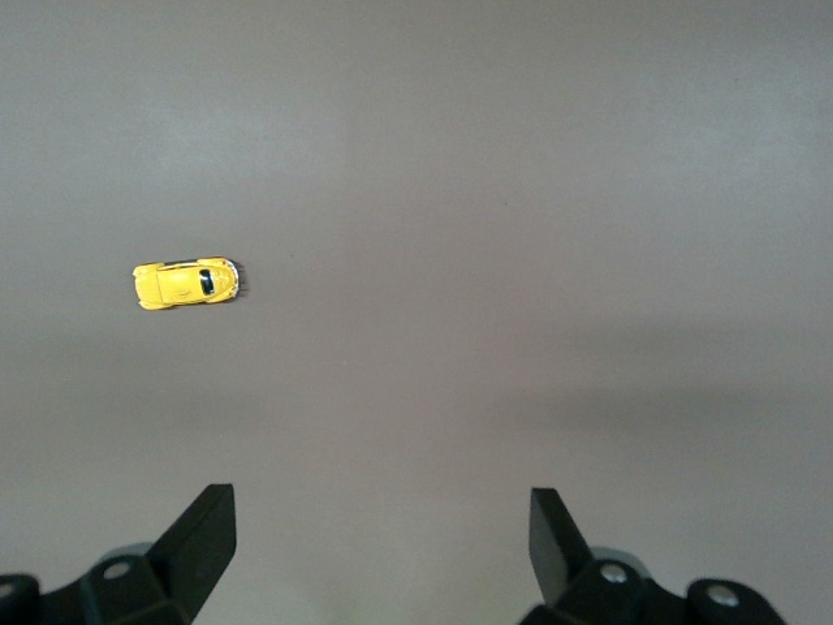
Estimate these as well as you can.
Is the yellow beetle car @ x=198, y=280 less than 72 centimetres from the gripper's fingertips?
Yes
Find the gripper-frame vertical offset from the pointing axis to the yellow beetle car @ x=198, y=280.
5.4 centimetres up
